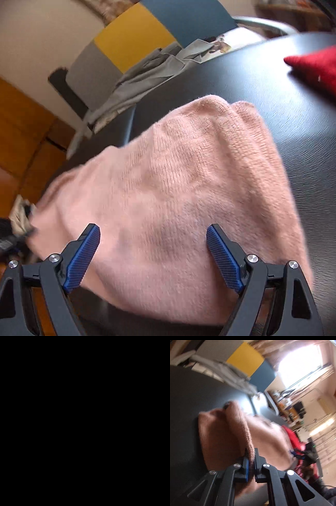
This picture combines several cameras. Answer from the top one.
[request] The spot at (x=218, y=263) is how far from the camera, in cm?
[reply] 8
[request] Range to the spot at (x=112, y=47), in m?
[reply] 0.70
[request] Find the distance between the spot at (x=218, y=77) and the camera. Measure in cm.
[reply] 28
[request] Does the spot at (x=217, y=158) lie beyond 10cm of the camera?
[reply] Yep
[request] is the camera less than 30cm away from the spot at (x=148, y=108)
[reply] Nope
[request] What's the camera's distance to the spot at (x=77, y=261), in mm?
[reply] 63
